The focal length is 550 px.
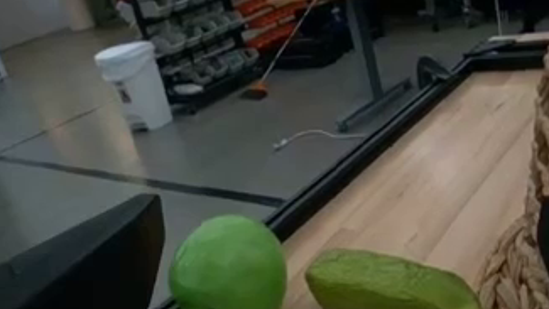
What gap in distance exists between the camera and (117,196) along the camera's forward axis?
3114 millimetres

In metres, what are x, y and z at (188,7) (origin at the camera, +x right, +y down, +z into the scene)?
(-0.666, -1.151, 4.281)

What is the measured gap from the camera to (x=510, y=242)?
380 mm

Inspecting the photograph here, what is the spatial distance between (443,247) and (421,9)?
15.696ft

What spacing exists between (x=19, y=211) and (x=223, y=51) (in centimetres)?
202.9

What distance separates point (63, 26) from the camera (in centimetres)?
578.9

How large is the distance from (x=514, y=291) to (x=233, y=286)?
0.177m

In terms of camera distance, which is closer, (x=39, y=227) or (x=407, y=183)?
(x=407, y=183)

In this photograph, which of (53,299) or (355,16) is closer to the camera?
(53,299)

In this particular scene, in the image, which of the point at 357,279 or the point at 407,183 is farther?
the point at 407,183

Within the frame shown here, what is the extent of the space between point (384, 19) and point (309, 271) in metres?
4.870

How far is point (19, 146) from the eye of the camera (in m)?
4.616

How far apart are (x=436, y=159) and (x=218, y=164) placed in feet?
8.594

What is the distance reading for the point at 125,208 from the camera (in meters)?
0.100

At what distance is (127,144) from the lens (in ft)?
12.877

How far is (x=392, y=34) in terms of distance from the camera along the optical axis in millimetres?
4679

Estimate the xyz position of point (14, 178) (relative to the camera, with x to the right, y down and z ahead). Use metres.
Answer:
(-1.788, 0.158, 3.908)

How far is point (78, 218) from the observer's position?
116.55 inches

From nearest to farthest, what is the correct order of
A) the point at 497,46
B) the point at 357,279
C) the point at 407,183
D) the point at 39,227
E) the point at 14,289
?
1. the point at 14,289
2. the point at 357,279
3. the point at 407,183
4. the point at 497,46
5. the point at 39,227

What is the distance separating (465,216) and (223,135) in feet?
10.437

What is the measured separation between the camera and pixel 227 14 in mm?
4534

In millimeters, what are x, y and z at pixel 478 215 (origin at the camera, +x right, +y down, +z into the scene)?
(168, 50, 441)

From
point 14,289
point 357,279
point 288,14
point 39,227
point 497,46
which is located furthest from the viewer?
point 288,14
